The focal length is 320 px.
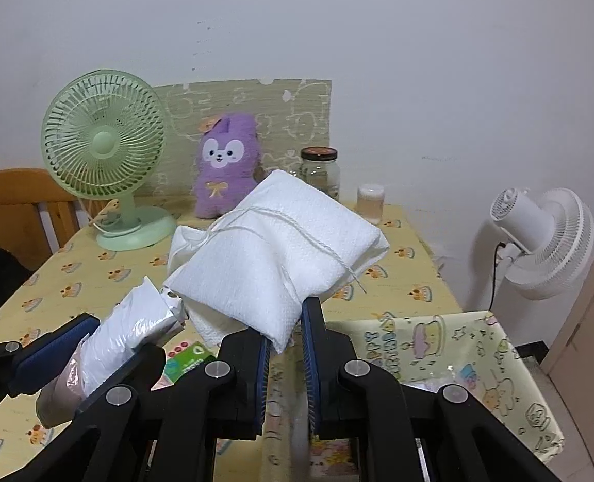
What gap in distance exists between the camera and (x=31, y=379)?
0.083 meters

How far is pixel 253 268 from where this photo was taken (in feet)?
0.359

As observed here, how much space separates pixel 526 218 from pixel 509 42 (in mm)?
439

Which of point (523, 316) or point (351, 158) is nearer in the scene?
point (351, 158)

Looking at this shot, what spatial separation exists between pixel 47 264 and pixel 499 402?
2.279 feet

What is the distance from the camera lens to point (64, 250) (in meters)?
0.512

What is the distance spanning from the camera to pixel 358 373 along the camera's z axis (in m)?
0.077

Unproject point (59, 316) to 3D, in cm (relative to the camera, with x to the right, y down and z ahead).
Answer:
(-34.0, 11.4, 35.4)

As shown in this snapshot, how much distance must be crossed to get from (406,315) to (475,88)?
22.75 inches

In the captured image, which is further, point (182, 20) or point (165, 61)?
point (165, 61)

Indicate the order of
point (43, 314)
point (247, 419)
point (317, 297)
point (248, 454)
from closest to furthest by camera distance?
point (247, 419) < point (317, 297) < point (248, 454) < point (43, 314)

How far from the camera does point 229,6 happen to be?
0.531 m

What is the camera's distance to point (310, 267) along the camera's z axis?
4.77 inches

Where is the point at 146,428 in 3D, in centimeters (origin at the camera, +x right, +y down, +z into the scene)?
(-3.7, 4.8, 6.3)

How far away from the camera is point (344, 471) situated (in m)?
0.188

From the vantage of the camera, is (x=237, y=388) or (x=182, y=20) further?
(x=182, y=20)

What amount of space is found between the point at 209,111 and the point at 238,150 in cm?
13.6

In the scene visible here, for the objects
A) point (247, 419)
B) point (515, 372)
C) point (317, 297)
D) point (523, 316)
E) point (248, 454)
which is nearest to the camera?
point (247, 419)

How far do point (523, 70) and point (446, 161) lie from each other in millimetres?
346

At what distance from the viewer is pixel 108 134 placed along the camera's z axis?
0.394 m

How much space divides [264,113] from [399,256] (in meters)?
0.412

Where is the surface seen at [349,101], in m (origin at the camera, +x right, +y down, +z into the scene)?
(0.117, -0.302, 0.637)

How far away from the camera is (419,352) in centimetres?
25.5
